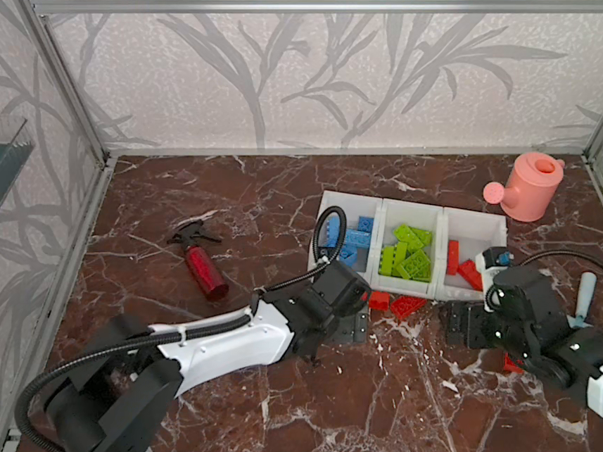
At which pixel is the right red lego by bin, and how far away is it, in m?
(402, 308), 0.953 m
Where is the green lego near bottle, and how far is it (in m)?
(388, 253), 1.017 m
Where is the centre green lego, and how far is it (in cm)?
(418, 266), 98.2 cm
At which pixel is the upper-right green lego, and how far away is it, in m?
(404, 233), 1.058 m
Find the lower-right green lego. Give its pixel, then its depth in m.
(401, 269), 0.968 m
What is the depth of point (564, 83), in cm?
113.6
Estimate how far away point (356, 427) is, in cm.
83.8
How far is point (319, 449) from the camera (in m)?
0.818
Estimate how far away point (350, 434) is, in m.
0.831
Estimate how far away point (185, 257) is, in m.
1.014
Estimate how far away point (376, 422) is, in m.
0.848
